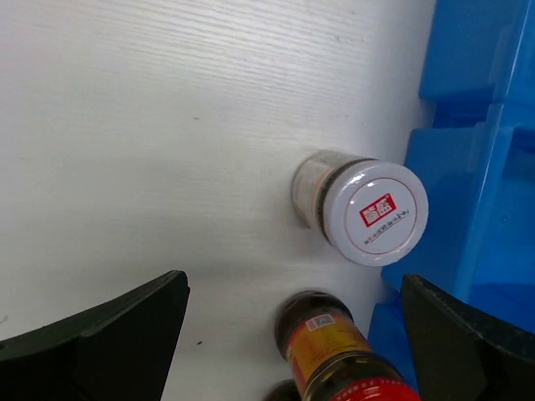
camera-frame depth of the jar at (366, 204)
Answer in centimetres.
The depth is 21cm.
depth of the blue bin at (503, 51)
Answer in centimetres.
The depth is 20cm.
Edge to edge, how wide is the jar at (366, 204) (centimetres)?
About 6cm across.
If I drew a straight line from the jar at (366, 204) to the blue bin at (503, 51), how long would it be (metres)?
Looks like 0.11m.
